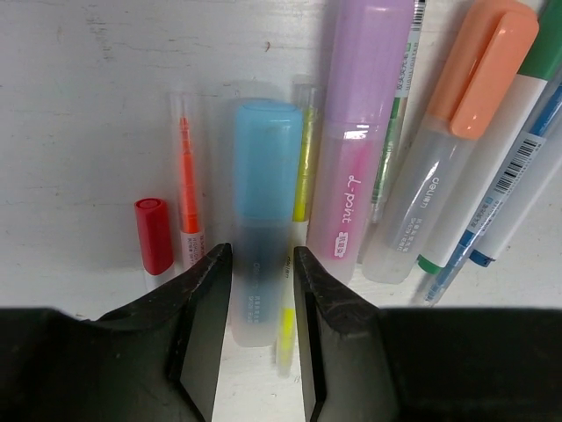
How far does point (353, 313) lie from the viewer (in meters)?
0.076

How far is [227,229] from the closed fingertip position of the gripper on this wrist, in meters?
0.018

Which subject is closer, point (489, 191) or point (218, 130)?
point (218, 130)

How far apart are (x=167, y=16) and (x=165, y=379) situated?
107 millimetres

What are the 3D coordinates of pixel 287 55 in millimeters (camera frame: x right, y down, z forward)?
(5, -56, 122)

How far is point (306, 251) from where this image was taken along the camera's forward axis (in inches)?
5.18

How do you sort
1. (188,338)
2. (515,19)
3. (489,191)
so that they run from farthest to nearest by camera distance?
(489,191), (515,19), (188,338)

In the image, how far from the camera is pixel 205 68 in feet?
0.394

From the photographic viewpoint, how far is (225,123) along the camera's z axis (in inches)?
5.11

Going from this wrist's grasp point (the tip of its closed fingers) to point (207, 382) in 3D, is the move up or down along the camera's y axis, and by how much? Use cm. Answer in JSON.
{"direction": "down", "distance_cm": 3.6}

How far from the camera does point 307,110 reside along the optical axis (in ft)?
0.430

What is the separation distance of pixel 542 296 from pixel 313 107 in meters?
0.185

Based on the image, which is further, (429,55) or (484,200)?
(484,200)

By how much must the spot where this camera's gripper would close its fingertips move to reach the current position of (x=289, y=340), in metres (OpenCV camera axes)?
(0.013, 0.052, 0.037)

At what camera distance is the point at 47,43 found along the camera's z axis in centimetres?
11.0

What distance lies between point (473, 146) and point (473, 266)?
0.255ft

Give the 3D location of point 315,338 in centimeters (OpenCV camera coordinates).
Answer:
(1.0, 3.0, 8.4)

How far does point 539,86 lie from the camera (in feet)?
0.427

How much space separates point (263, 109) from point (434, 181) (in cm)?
7.7

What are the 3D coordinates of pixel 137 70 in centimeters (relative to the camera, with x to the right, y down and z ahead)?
(-4.7, -4.9, 11.7)

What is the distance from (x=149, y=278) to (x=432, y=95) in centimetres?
13.9

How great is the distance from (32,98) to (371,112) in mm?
117

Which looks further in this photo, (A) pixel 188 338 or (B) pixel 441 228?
(B) pixel 441 228

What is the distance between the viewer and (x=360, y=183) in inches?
5.25

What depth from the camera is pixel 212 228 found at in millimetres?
151

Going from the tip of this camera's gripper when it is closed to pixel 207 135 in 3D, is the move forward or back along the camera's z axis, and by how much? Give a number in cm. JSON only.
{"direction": "back", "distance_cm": 1.8}

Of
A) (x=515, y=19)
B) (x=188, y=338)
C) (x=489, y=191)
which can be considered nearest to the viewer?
(x=188, y=338)
